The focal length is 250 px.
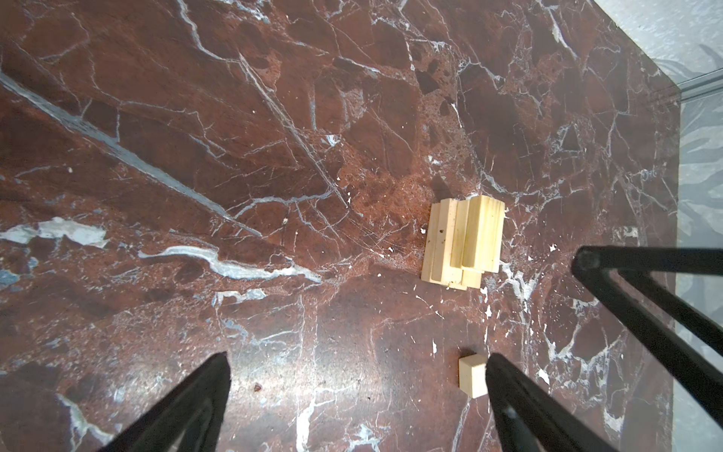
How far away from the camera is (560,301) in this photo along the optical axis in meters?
0.353

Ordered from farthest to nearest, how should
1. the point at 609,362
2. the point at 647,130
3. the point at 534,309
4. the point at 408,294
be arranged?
the point at 647,130
the point at 609,362
the point at 534,309
the point at 408,294

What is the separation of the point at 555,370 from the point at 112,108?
20.84 inches

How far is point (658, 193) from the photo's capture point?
1.606ft

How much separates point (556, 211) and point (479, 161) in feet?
0.510

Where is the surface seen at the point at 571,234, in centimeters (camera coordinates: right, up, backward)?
(30.7, -1.3, -36.9)

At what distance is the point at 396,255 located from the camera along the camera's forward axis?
0.250m

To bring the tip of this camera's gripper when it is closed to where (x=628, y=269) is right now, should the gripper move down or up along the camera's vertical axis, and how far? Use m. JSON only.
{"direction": "up", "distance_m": 0.032}

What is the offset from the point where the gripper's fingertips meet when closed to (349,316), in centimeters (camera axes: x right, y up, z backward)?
(-0.9, -2.6, -13.4)

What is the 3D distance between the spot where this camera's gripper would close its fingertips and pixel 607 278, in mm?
130

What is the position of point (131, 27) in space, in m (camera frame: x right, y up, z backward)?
(-0.156, 0.126, -0.173)

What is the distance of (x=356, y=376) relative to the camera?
22.9 cm

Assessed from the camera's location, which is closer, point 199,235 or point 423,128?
point 199,235

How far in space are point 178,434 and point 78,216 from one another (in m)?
0.166

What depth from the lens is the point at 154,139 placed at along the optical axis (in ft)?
0.578

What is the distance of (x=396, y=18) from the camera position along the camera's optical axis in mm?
260

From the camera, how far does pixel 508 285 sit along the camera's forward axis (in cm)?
31.2

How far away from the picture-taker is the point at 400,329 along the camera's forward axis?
0.249m

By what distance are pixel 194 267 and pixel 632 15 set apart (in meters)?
0.754

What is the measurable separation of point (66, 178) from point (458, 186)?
1.049 feet

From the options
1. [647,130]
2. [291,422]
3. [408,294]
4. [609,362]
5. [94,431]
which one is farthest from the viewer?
[647,130]

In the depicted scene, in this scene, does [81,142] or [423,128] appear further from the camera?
[423,128]

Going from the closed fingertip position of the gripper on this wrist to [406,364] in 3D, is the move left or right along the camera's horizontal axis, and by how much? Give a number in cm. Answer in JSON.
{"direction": "right", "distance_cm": 4.6}

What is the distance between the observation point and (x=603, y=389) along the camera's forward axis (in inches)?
15.26

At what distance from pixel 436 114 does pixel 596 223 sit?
33.2 cm

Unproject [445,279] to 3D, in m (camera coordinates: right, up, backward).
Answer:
(0.079, -0.047, -0.237)

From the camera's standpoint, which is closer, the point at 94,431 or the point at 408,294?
the point at 94,431
